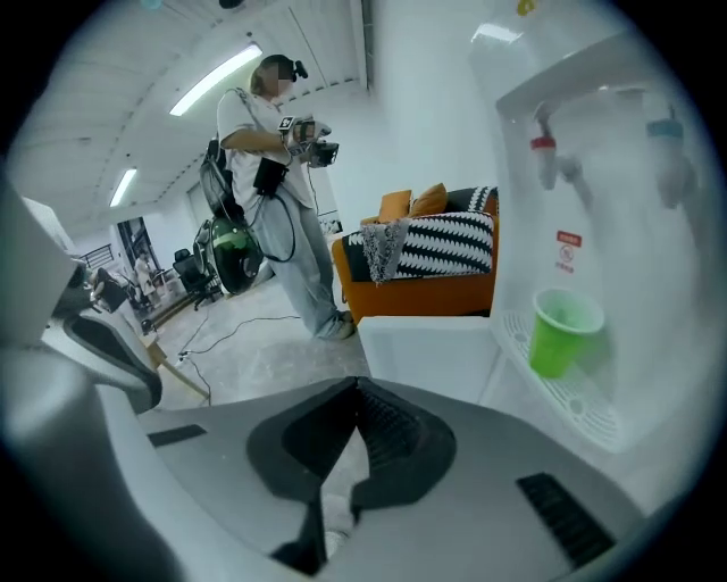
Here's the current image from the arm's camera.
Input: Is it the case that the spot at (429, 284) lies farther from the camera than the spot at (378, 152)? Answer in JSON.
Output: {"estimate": false}
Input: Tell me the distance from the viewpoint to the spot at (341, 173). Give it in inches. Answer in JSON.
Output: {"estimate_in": 94.2}
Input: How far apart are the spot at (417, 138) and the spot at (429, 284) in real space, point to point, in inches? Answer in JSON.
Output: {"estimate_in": 53.0}
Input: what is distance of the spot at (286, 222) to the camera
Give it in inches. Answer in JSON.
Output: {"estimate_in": 27.7}
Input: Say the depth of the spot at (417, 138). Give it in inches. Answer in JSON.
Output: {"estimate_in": 42.6}
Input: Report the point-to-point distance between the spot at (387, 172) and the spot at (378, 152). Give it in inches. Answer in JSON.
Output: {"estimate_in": 12.8}
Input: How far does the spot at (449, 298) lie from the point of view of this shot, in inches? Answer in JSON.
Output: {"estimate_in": 25.0}
